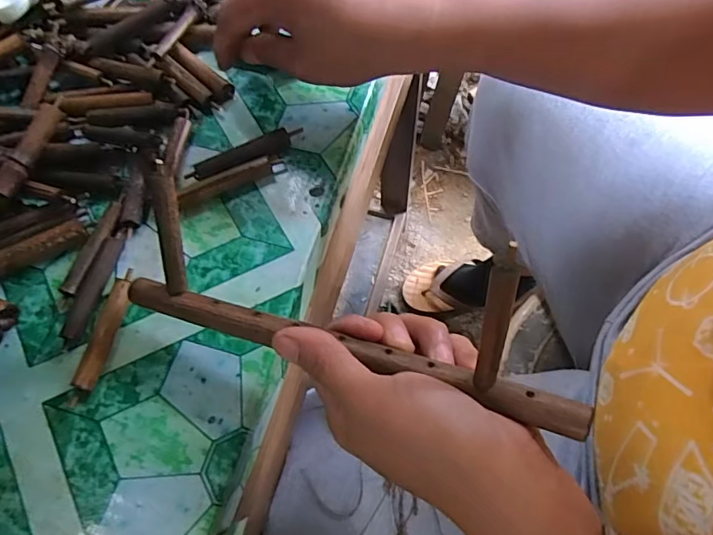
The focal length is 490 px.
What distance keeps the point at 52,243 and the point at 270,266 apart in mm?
130

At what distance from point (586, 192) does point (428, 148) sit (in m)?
0.643

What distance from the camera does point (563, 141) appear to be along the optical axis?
1.368 ft

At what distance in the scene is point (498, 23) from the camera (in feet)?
0.857

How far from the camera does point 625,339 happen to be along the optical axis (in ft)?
1.050

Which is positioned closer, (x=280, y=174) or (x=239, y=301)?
(x=239, y=301)

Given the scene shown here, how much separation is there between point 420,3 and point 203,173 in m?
0.163

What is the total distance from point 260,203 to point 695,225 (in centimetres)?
31.6

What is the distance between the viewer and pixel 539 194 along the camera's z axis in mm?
436

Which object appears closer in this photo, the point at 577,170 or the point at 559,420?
the point at 559,420

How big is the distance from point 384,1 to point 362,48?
26 mm

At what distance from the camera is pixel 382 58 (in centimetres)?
27.4

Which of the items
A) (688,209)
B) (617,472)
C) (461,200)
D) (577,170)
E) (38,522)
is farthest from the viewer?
(461,200)

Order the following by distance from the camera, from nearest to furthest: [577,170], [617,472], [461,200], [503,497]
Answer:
[503,497] → [617,472] → [577,170] → [461,200]

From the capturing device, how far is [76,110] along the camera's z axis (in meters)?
0.339

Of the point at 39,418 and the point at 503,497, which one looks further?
the point at 39,418

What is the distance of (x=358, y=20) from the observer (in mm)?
260

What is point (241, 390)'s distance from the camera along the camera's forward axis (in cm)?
26.7

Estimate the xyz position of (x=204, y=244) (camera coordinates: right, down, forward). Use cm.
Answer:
(-9.3, -1.4, 30.3)

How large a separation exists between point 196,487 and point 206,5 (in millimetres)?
326

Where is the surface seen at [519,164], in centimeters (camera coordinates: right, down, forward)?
(15.5, -9.7, 45.7)

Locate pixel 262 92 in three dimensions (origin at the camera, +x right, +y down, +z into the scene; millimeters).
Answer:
(-66, -123, 348)

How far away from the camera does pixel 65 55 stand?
0.344 m
